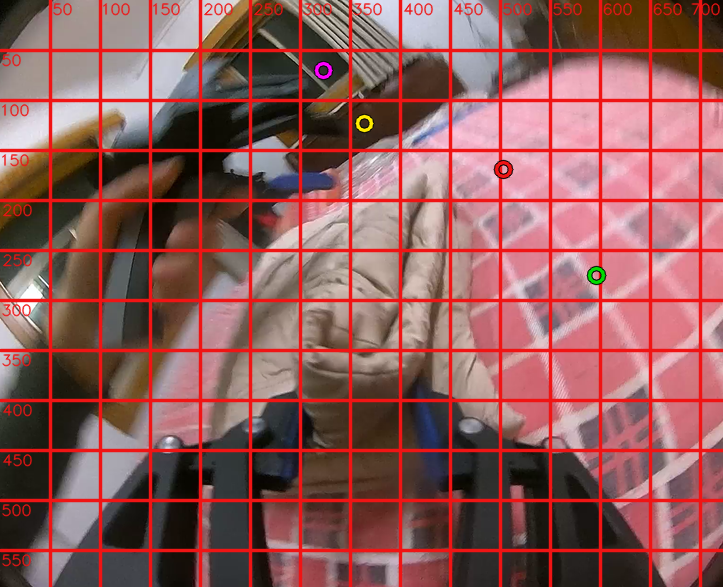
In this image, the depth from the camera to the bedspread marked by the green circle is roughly 149 millimetres.
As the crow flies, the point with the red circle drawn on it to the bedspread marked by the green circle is 227 millimetres.
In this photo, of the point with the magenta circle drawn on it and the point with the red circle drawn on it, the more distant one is the point with the magenta circle drawn on it.
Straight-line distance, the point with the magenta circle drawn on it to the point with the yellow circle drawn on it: 720 millimetres.
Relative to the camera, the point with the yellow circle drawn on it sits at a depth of 2360 millimetres.
